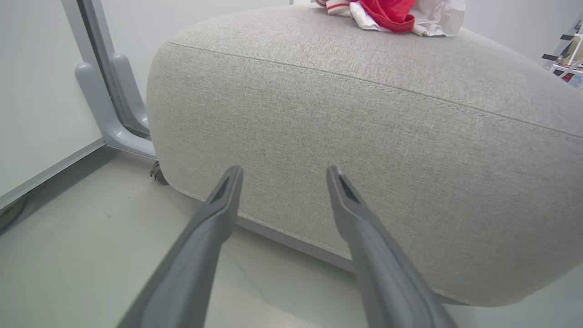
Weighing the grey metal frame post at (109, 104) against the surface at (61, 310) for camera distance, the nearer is the surface at (61, 310).
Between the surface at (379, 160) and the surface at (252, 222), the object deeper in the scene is the surface at (252, 222).
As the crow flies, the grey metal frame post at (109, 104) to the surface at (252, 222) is 444 mm.
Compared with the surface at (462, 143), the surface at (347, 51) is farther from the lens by 36 mm.
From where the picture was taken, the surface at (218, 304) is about 341 mm away.
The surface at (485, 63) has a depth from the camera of 216 mm.
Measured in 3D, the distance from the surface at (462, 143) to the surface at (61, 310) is 557 mm.
